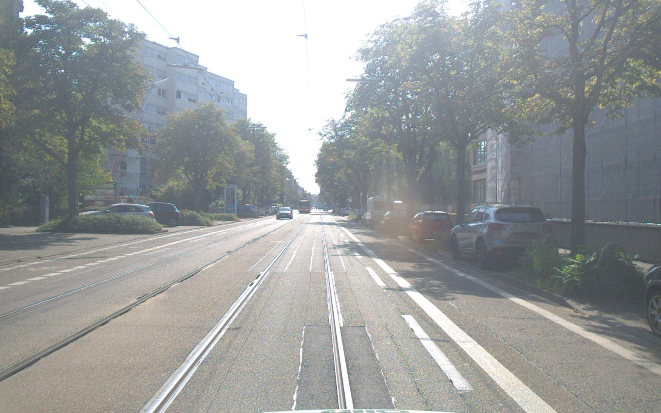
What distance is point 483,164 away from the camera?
61395 mm

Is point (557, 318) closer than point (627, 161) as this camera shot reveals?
Yes

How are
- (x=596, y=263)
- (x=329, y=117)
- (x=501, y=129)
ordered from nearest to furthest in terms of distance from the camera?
(x=596, y=263) → (x=501, y=129) → (x=329, y=117)

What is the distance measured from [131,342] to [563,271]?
8052 mm

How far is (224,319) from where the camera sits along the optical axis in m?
7.33

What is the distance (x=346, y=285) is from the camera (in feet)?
35.5

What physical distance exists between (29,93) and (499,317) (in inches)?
964

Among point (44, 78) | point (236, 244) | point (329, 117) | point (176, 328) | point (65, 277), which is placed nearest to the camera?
point (176, 328)

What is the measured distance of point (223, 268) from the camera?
43.3ft

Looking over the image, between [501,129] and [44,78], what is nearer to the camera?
[501,129]

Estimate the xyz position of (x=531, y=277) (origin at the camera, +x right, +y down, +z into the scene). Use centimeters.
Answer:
(405, 148, 1150)

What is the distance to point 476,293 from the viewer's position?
33.3 feet

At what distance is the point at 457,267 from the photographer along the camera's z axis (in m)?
15.0

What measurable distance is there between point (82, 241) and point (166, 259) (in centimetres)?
907

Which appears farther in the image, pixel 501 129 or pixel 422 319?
pixel 501 129

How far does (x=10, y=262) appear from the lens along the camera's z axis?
48.4ft

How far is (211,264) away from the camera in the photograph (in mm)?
13984

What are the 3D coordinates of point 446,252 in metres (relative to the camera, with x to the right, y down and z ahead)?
(3.82, 1.61, 19.22)

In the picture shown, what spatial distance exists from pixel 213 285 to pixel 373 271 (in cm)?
421

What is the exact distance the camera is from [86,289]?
32.5 feet

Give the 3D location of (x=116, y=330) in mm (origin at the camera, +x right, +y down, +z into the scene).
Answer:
(-2576, 1431, 6530)

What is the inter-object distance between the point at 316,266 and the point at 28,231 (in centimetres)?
1847

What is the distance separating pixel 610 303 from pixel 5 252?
16.4 metres
